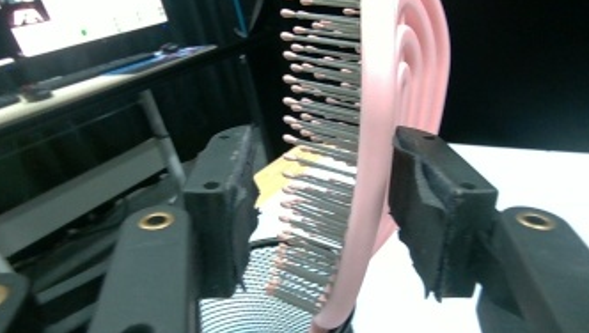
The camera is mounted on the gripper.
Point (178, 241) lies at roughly 0.070 m from the camera.
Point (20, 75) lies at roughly 1.320 m from the camera.
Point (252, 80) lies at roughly 1.429 m from the camera.
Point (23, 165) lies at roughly 1.459 m from the camera.
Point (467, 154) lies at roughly 0.447 m from the camera.
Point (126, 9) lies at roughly 1.530 m from the camera.
